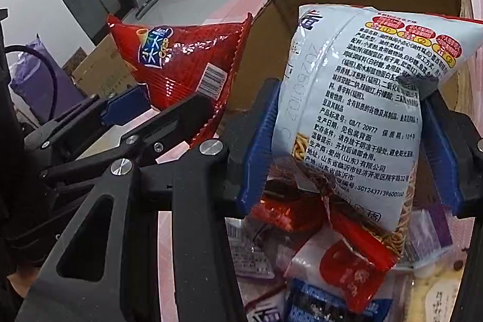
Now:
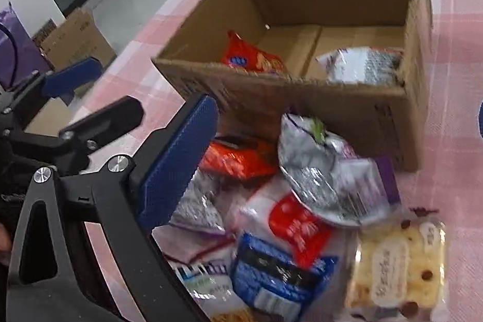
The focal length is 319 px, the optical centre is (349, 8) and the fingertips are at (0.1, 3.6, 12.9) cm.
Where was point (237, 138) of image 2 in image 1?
[284, 186]
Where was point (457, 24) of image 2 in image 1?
out of view
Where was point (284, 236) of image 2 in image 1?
[336, 284]
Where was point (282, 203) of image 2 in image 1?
[333, 251]
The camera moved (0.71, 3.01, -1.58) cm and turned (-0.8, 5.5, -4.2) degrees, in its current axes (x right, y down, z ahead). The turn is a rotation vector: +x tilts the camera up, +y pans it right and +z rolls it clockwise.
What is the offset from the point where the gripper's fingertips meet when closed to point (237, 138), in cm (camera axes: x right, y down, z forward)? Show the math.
Same point in image 1: (284, 186)
Lens distortion: too large to triangulate
Depth: about 25.6 cm
Right of the camera: about -10.0 cm
Down from the camera: about 11.6 cm
From the fingertips = (right, down, depth) - fingertips = (-10.0, 11.6, 25.6) - (0.1, 3.6, 12.9) = (-10.1, 8.0, 12.7) cm
Between the fingers? no
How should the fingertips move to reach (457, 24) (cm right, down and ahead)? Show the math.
Same point in image 1: out of view, so can't triangulate
Depth: about 36.1 cm
Right of the camera: about 12.8 cm
Down from the camera: about 1.8 cm
From the fingertips = (right, down, depth) - fingertips = (12.8, 1.8, 36.1) - (0.1, 3.6, 12.9) = (12.7, -1.8, 23.2) cm
Between the fingers? no
